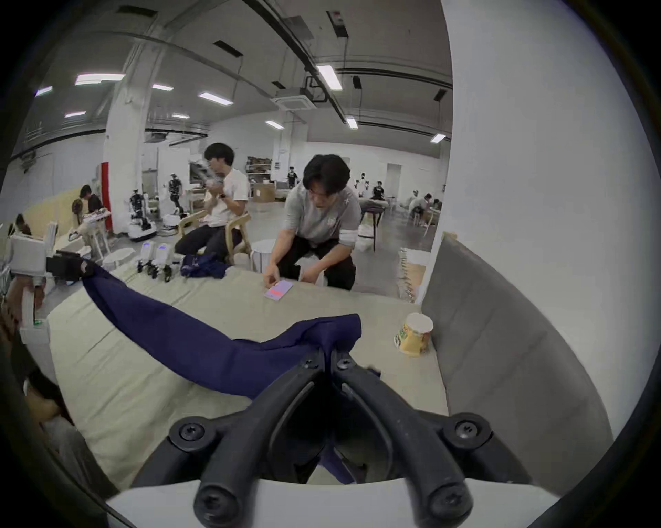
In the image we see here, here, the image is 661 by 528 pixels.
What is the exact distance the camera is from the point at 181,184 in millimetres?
3308

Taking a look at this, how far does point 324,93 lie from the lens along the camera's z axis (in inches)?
156.64

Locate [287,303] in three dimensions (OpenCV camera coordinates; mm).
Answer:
(-186, 165, 822)

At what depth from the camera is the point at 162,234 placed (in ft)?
9.363

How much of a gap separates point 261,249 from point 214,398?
118.5 cm

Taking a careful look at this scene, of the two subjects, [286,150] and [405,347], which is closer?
[405,347]

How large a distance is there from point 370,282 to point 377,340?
5.126 ft

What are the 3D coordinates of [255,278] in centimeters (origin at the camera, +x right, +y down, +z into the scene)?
(-39.2, 7.3, 98.3)

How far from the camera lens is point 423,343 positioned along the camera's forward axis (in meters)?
0.592

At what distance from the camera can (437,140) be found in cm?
544.9

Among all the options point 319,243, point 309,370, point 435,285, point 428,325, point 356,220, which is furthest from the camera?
point 319,243

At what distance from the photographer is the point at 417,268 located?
2548 mm

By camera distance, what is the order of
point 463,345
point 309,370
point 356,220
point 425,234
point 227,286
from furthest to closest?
point 425,234 → point 356,220 → point 227,286 → point 463,345 → point 309,370

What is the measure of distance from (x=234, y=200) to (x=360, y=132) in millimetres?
6752

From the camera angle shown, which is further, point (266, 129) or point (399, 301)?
point (266, 129)

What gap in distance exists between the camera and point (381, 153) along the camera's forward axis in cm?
616.3

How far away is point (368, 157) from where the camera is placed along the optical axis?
631.8cm

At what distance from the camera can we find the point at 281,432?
4.5 centimetres

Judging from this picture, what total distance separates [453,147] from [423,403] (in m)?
1.307

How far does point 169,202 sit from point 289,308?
4.276 m

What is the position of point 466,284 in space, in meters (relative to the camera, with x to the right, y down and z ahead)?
(0.412, 0.059, 0.500)

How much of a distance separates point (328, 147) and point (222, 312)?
7472 mm
